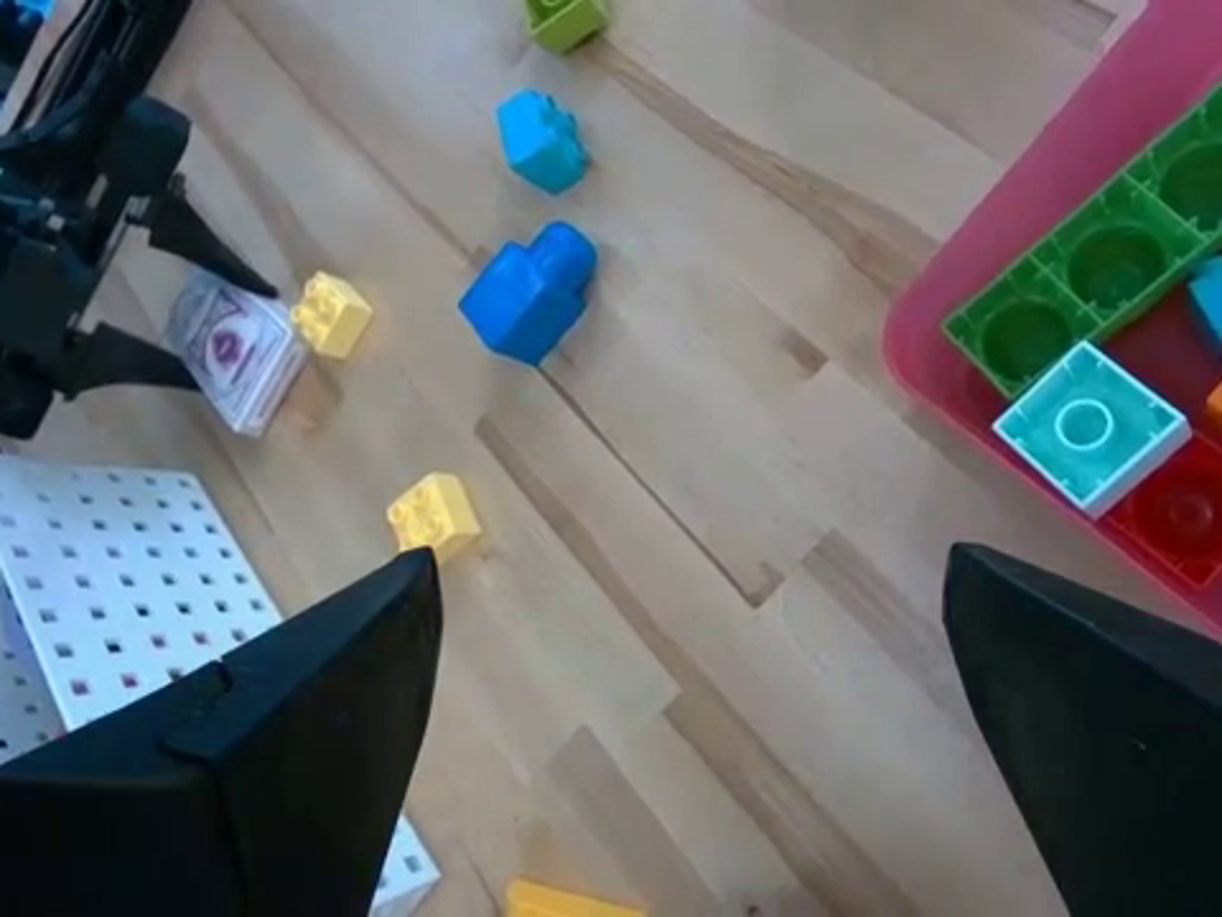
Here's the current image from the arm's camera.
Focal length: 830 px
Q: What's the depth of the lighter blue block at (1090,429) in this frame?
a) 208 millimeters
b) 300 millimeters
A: a)
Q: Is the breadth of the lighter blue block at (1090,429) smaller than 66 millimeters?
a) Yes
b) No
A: a)
